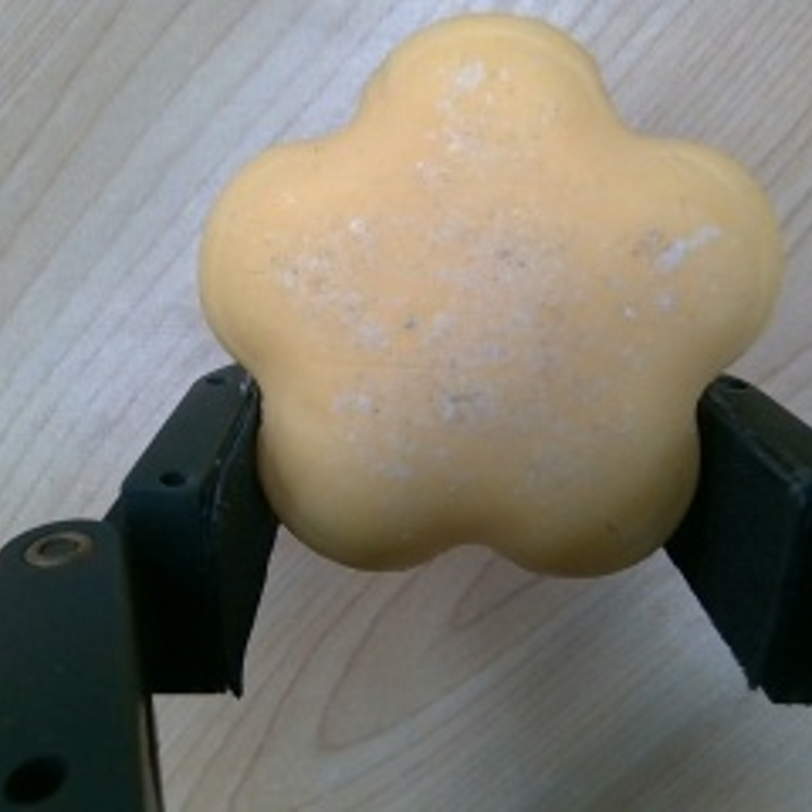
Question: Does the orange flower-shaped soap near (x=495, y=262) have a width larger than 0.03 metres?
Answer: yes

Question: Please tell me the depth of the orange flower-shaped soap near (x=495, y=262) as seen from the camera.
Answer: 2.6 inches

